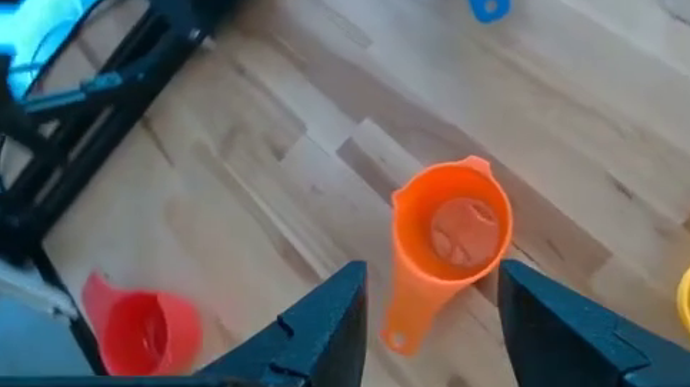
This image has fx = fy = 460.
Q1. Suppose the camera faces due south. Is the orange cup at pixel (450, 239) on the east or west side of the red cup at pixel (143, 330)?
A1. west

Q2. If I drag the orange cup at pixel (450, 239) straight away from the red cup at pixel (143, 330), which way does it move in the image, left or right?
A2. right

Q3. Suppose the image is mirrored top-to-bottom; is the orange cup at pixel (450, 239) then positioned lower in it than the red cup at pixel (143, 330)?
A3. yes

